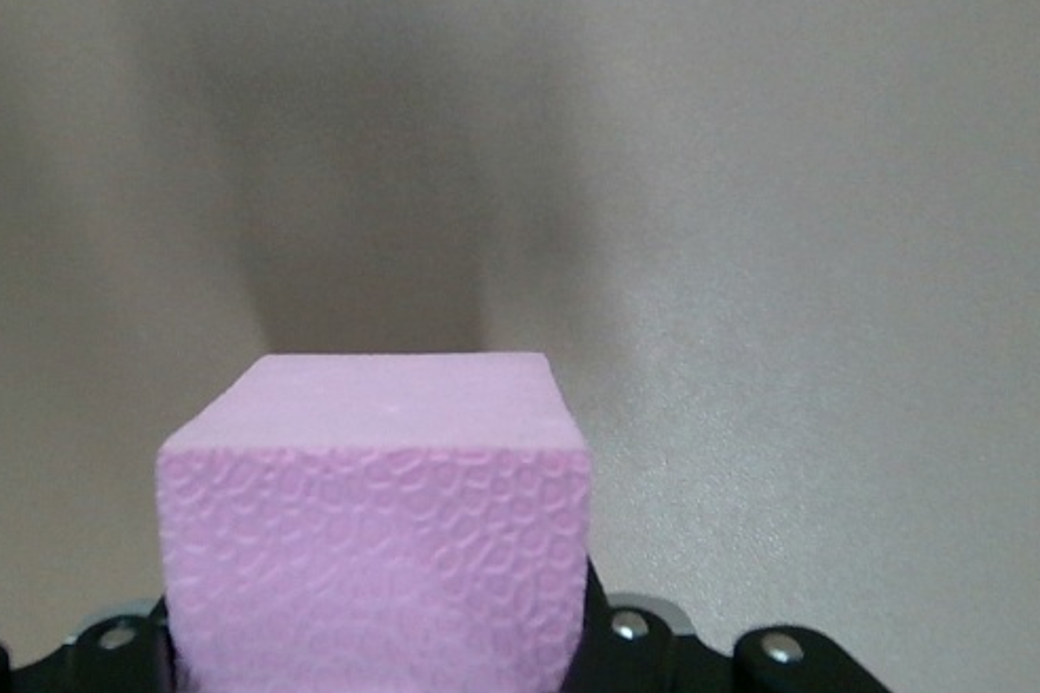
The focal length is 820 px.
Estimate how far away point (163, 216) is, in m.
0.251
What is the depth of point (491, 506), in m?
0.107
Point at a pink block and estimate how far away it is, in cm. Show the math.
Position in the image: (373, 516)
Endpoints: (163, 551), (584, 551)
Size in pixels = 584 - 163 = 421 px
Real size ~ 5.6 cm
Depth = focal length * real size / size in pixels = 820 * 5.6 / 421 = 10.9 cm
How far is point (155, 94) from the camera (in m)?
0.249
